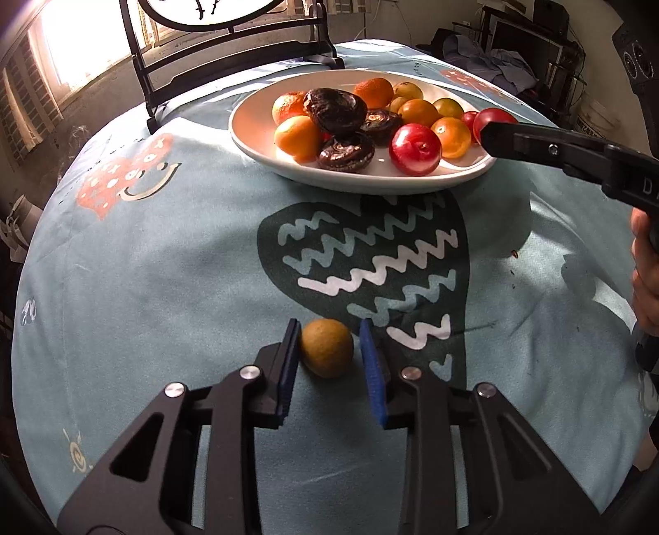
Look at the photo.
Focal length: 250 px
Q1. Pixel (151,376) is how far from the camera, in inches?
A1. About 4.3 inches.

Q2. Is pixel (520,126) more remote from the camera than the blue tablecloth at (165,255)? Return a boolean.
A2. False

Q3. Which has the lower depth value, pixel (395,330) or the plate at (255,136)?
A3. Closer: pixel (395,330)

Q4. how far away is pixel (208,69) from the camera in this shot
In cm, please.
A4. Around 31.6 centimeters.

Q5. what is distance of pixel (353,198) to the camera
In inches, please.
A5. It's about 6.9 inches away.

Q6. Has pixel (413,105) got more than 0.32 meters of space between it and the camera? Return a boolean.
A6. False

